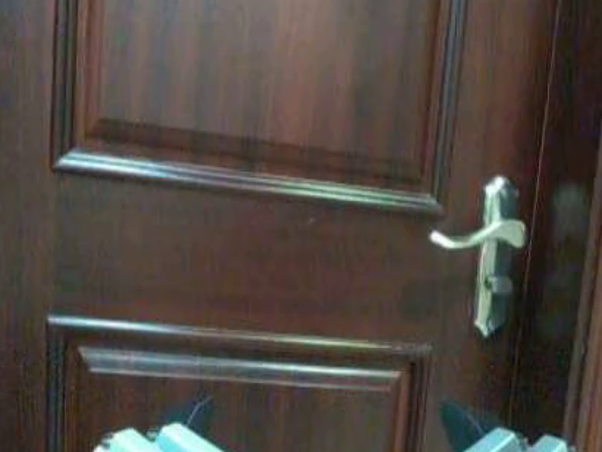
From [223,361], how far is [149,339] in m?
0.090

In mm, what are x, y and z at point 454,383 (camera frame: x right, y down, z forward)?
(199, 153, 614)

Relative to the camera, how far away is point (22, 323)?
0.545 metres

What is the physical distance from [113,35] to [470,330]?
0.500 metres

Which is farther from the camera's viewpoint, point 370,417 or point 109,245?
point 370,417

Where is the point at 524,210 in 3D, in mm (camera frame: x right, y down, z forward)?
(280, -14, 599)

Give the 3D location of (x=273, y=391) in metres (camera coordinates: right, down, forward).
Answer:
(-0.033, 0.153, 0.586)

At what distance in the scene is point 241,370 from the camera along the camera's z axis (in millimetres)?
580

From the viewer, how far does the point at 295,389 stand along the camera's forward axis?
59.0 cm

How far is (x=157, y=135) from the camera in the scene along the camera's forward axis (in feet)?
1.796

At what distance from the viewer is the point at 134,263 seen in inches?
21.84

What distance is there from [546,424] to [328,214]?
1.032ft

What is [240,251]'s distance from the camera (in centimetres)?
56.8

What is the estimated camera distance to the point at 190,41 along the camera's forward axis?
0.544 metres

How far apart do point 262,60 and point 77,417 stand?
0.381 metres

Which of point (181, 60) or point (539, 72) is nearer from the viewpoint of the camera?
point (181, 60)

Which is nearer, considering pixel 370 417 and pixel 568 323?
pixel 568 323

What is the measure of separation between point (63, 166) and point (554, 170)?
1.854 feet

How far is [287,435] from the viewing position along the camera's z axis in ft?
1.947

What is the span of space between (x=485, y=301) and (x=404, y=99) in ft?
0.708

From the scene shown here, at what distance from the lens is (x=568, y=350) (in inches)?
20.78
